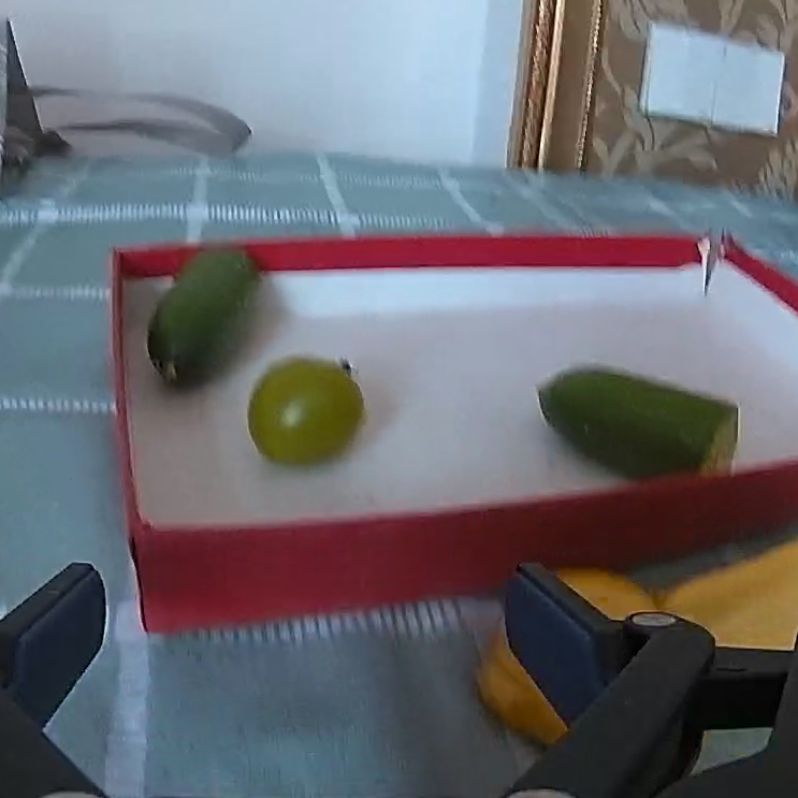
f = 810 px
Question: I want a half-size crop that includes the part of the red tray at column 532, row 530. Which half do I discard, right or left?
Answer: left

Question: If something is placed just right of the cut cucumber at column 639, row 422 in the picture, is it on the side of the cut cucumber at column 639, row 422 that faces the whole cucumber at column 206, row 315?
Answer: no

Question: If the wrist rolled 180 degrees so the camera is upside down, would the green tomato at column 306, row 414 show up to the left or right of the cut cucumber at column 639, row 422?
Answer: right

